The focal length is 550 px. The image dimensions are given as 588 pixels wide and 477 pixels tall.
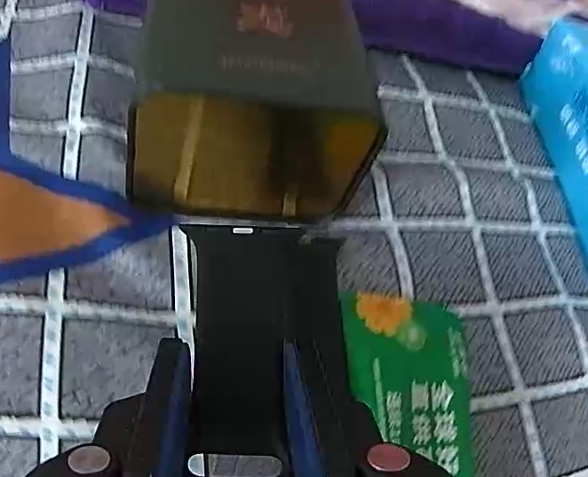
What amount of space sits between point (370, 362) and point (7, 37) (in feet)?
0.696

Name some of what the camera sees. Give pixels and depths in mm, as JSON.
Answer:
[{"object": "dark box", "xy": [255, 80], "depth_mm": 156}]

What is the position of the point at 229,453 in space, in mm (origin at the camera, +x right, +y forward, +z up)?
(-13, 113, -47)

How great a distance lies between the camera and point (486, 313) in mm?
214

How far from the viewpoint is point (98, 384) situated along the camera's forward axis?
0.504ft

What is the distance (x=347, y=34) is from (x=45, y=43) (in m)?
0.139

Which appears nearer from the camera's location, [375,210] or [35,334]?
[35,334]

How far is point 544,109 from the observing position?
28.4cm

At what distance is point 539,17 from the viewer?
322 millimetres

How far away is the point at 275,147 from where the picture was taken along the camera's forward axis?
17.0 centimetres

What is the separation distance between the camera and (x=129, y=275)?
178mm

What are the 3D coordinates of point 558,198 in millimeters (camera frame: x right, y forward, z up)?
(142, 267, 20)

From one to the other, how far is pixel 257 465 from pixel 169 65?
112 millimetres

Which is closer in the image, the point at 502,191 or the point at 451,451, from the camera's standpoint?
the point at 451,451

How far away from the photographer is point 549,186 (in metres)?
0.269

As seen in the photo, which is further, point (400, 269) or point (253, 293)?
point (400, 269)

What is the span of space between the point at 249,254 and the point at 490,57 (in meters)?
0.229

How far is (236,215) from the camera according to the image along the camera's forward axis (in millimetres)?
203
